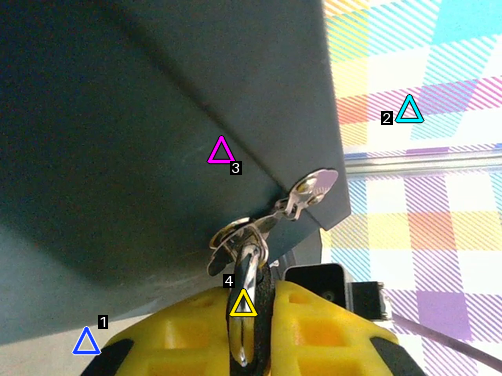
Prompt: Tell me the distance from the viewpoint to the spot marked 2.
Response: 58.6 cm

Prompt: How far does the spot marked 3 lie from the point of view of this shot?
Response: 6.1 cm

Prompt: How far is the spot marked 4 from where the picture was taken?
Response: 6.4 cm

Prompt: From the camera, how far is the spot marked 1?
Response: 15.7 cm

